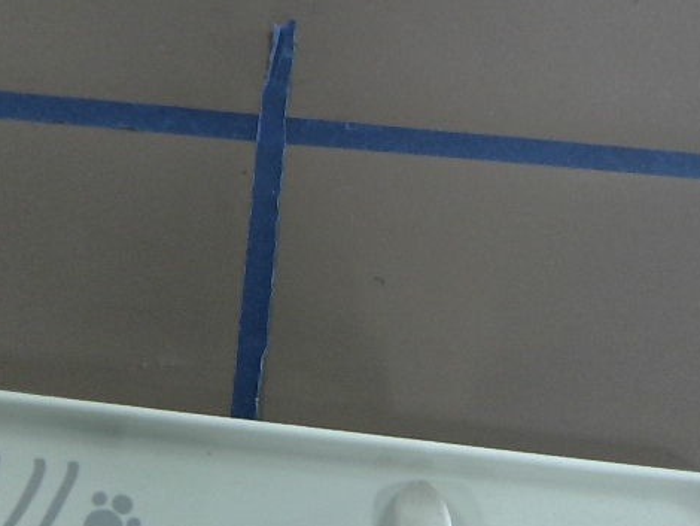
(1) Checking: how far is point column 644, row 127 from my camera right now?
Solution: 25.1 centimeters
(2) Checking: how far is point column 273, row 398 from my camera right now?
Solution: 23.1 centimeters
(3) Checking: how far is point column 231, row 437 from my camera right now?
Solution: 22.3 centimeters
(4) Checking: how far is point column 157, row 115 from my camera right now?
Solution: 24.1 centimeters
